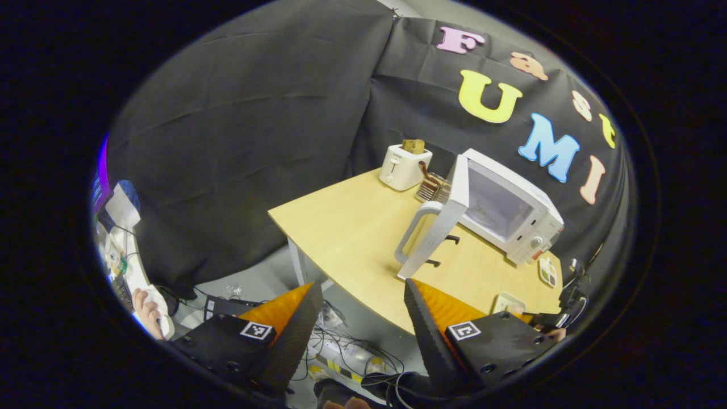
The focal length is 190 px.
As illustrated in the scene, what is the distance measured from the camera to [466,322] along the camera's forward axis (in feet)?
0.21

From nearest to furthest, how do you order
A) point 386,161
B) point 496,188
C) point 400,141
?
point 496,188, point 386,161, point 400,141

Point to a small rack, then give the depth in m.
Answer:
(426, 194), 0.676 m

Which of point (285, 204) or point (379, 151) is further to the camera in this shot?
point (379, 151)

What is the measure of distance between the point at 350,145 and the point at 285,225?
0.80 m

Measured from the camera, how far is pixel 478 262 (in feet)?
1.58

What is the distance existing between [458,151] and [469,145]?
0.08m

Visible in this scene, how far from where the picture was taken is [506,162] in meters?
0.75

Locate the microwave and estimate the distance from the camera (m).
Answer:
(511, 210), 0.517 m

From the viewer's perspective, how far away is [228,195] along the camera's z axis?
2.061 ft

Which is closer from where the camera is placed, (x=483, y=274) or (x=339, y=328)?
(x=483, y=274)

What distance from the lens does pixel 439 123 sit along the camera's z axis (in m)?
0.85

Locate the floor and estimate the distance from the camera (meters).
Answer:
(349,311), 0.940 meters

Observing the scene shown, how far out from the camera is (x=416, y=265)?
1.131 feet

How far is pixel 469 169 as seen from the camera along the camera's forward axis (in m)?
0.51

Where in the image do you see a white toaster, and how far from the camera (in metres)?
(403, 165), 0.649 metres

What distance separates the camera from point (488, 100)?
62.8cm

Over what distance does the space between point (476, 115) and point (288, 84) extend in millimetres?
946

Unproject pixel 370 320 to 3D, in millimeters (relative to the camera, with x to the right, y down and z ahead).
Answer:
(33, 788, 918)

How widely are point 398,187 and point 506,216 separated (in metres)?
0.46

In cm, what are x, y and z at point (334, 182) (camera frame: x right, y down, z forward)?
(-19.7, -18.3, 114.7)
